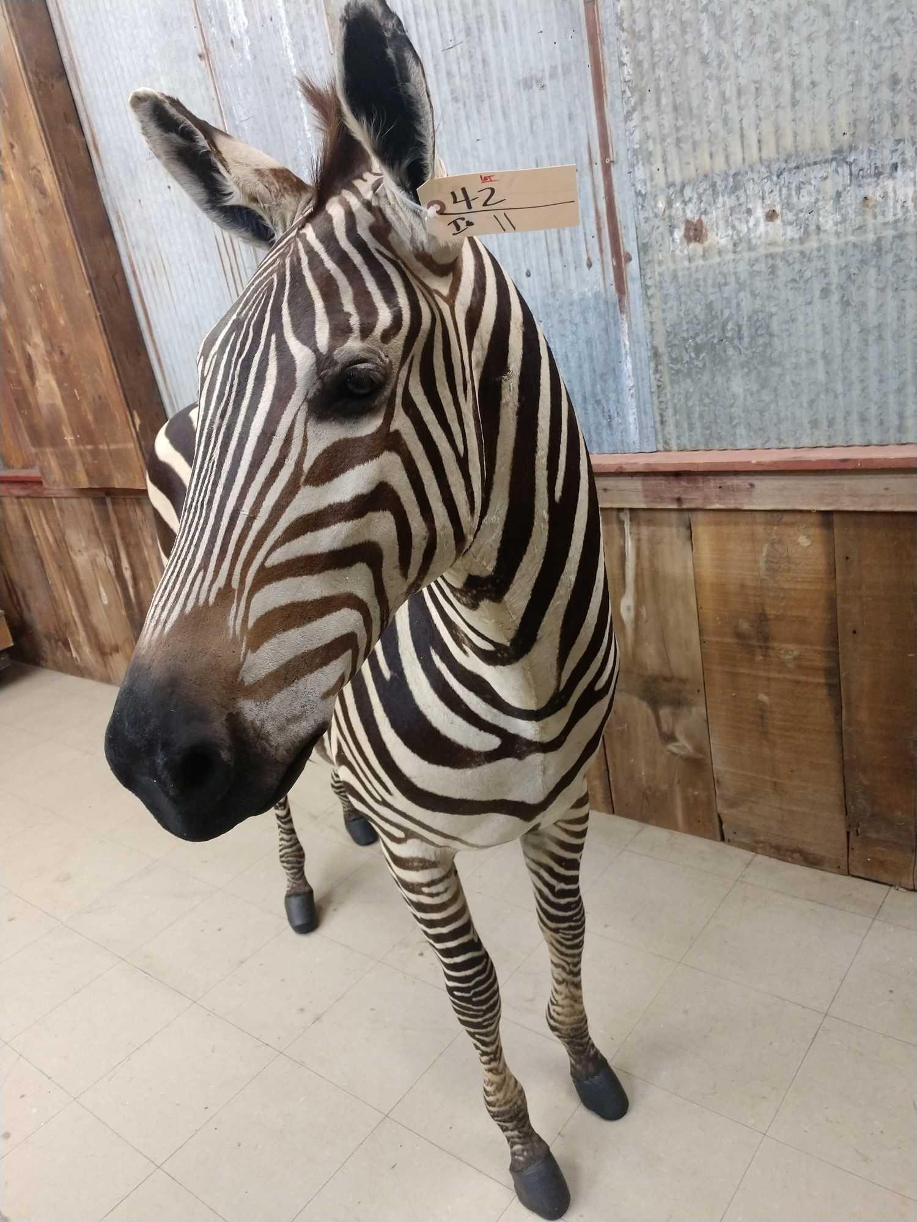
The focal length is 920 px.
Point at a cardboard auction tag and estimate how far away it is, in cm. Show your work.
Location: (500, 201)
Opposite edges: (425, 208), (577, 195)
Span in pixels = √((577 − 425)² + (208 − 195)²) = 153 px
Physical span ≈ 11.5 cm
Depth = focal length × physical span / span in pixels = 920 × 11.5 / 153 = 69.2 cm
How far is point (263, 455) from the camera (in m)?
0.64
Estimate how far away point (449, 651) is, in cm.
89.5
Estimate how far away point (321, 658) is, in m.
0.66
